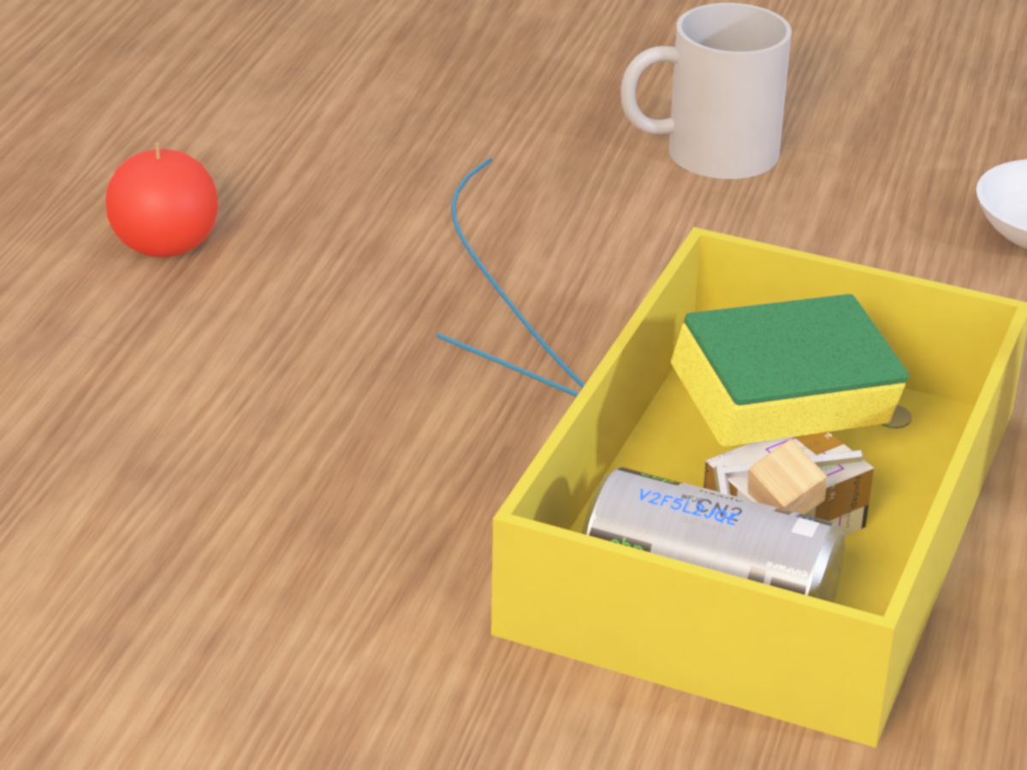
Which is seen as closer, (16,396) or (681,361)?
(681,361)

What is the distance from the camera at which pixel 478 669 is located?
1115 mm

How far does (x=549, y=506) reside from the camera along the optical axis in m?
1.16

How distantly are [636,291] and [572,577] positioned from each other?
34.7cm

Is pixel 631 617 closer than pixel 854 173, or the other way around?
pixel 631 617

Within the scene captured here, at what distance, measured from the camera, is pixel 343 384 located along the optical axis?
131.3cm

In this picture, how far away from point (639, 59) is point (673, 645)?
529 millimetres

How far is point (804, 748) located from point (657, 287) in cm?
30.5

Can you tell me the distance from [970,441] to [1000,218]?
0.31 meters

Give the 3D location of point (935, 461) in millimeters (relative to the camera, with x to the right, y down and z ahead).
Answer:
(236, 43, 1257)

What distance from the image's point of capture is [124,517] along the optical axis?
120.9cm

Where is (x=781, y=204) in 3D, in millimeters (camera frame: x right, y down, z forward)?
(178, -120, 1492)

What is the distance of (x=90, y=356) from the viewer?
1.33 m

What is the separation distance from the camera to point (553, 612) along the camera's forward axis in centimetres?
111.1

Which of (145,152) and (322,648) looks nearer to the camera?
(322,648)

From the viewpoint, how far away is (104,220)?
1.46 m

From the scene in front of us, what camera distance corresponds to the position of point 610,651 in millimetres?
1110
